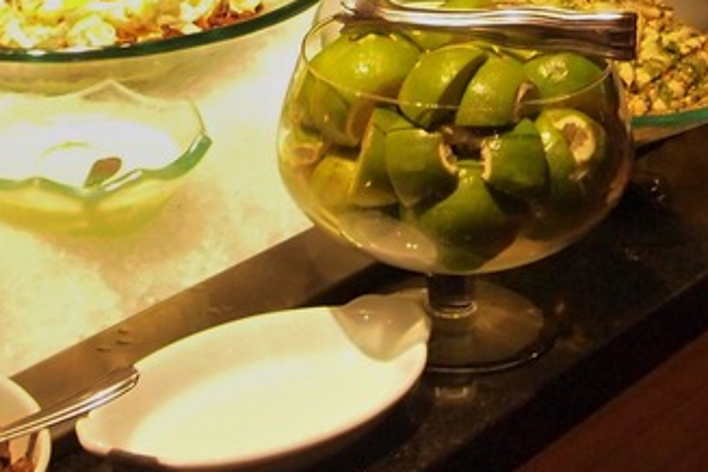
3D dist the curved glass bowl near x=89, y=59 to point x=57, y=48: 0.03 meters
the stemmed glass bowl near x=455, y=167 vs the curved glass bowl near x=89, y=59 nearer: the stemmed glass bowl
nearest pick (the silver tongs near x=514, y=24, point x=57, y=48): the silver tongs near x=514, y=24
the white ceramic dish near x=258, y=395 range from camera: 1.42 meters
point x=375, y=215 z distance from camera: 1.42 meters
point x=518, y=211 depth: 1.40 meters
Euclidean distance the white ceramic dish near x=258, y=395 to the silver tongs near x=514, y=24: 0.24 meters
